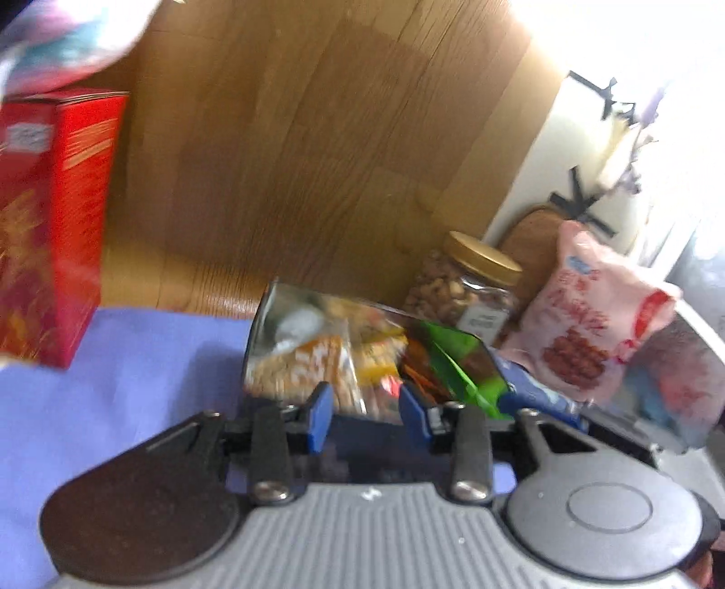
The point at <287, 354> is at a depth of 21 centimeters.
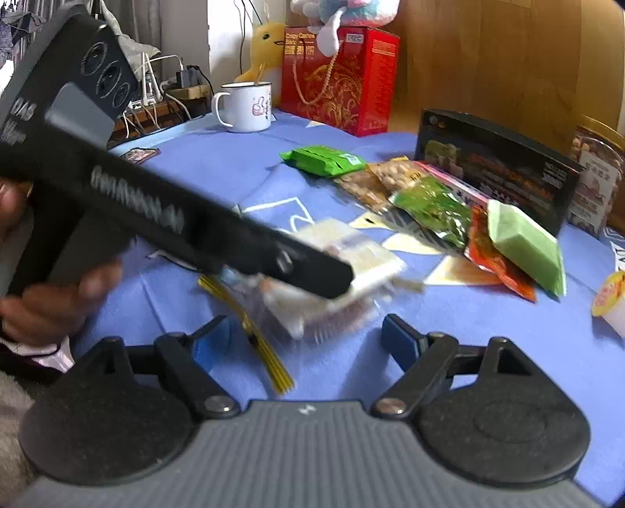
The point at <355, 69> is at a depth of 41 centimeters.
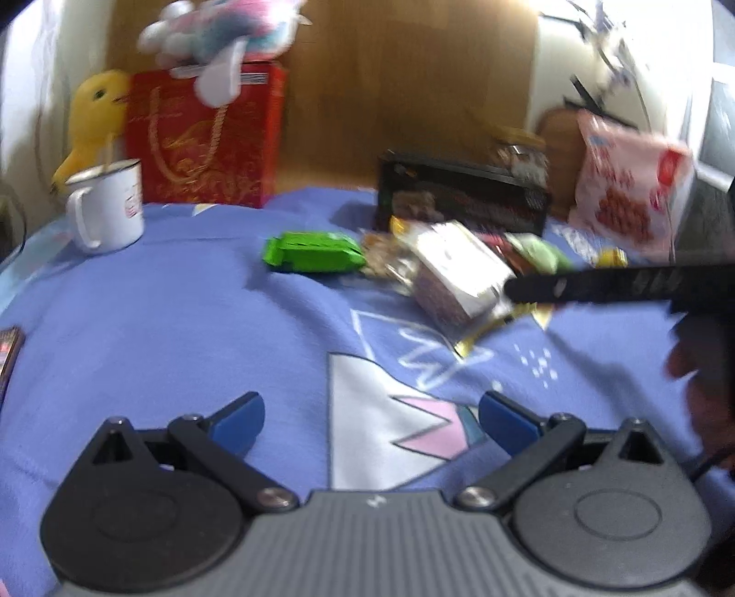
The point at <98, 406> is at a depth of 13 centimeters.
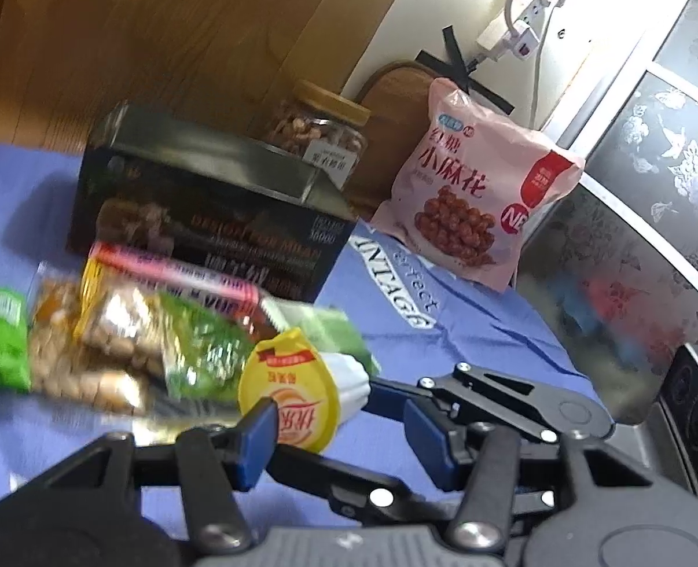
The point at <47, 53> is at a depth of 30 centimeters.
